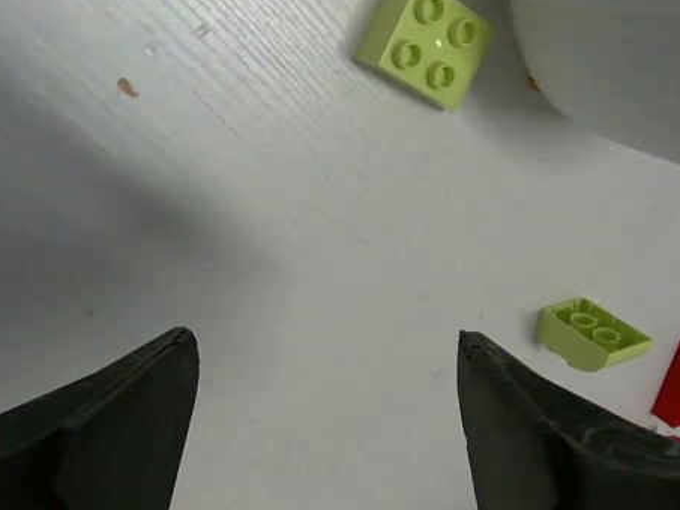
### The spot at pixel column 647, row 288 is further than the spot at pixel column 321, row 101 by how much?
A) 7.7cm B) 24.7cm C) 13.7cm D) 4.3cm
C

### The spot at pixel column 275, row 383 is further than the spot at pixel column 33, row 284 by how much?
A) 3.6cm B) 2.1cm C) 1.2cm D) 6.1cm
D

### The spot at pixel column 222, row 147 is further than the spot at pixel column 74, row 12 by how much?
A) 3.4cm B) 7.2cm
A

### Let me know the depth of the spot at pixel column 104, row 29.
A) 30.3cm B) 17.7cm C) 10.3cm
B

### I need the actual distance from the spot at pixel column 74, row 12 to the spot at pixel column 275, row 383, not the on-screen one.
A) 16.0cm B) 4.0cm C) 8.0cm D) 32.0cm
A

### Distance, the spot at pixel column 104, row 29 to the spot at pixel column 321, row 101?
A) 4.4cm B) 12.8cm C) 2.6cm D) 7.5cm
D

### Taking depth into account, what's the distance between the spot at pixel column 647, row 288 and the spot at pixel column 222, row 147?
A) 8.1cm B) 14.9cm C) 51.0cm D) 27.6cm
D

